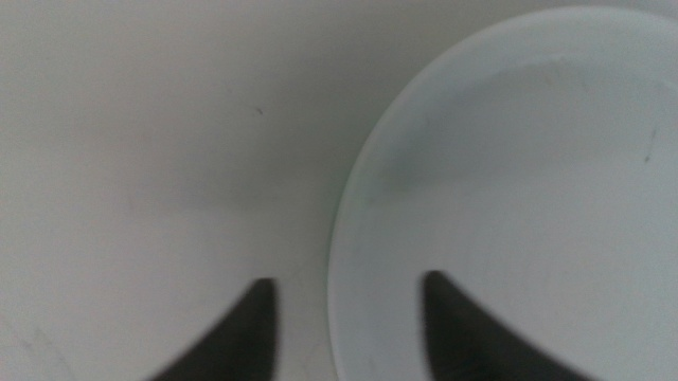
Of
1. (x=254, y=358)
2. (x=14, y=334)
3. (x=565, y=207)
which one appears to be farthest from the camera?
(x=565, y=207)

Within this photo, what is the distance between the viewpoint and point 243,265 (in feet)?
0.522

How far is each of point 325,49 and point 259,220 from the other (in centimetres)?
6.5

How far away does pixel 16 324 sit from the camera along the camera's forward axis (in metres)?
0.147

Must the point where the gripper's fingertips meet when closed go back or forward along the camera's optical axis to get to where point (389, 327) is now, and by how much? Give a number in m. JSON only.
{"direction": "forward", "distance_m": 0.034}

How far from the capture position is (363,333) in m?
0.147

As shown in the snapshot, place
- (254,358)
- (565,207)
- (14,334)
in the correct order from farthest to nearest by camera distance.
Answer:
(565,207), (14,334), (254,358)

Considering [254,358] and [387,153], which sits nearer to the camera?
[254,358]

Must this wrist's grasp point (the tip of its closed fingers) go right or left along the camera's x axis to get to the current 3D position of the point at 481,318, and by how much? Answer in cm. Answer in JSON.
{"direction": "right", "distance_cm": 2.3}

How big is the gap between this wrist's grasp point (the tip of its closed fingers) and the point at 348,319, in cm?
2.8

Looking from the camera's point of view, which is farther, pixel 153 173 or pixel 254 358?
pixel 153 173

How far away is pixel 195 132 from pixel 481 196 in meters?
0.099

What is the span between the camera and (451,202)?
0.162m

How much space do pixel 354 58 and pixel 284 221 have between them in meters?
0.063

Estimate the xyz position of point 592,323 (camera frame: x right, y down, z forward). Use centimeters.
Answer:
(8.5, 4.5, 16.5)

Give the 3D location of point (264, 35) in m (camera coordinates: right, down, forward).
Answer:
(-0.028, -0.055, 0.168)

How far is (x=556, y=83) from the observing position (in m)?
0.170

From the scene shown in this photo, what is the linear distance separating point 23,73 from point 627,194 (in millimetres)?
209

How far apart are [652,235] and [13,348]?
214 millimetres

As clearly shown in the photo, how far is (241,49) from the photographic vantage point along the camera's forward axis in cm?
16.7

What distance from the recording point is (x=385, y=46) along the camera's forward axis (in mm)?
171

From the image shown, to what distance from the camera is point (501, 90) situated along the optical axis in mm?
168

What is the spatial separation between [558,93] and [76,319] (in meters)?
0.177

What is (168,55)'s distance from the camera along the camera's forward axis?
0.535 ft

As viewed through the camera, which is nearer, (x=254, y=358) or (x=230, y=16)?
(x=254, y=358)

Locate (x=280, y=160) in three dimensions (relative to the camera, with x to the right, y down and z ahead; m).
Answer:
(-0.022, -0.011, 0.164)

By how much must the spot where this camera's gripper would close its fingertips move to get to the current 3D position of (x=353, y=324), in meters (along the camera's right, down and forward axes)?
(-0.001, 0.011, 0.027)
